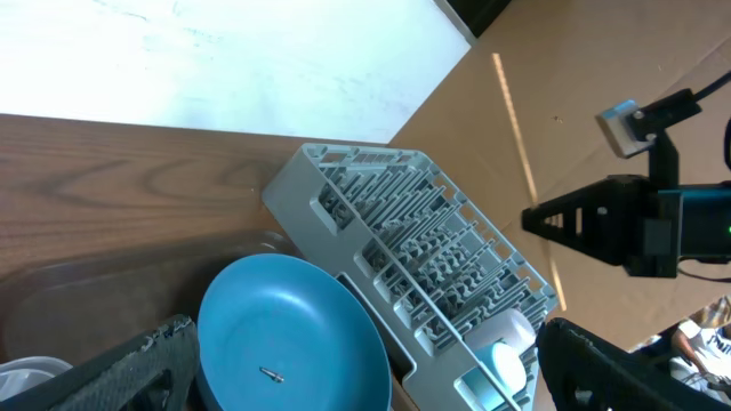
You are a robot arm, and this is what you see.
The blue plate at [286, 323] lies roughly 0.33 metres from the fingertips.
Depth-wise, along the approach, the brown tray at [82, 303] lies in front of the fingers by 0.16 metres.
The lateral shift required before the jaws line up with the brown tray is 0.23 metres left.
